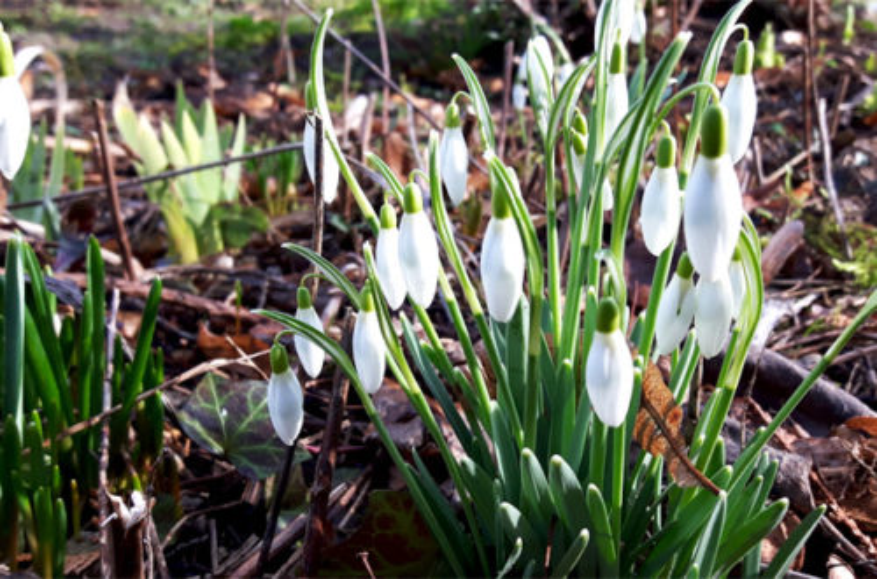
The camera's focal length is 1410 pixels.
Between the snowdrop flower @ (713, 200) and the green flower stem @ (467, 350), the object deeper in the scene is the green flower stem.
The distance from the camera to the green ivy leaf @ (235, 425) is 38.4 cm.
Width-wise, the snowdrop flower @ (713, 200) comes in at 1.0 cm.
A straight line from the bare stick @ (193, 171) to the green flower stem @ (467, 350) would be 20.1 cm long.
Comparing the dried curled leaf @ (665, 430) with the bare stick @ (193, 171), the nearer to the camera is the dried curled leaf.
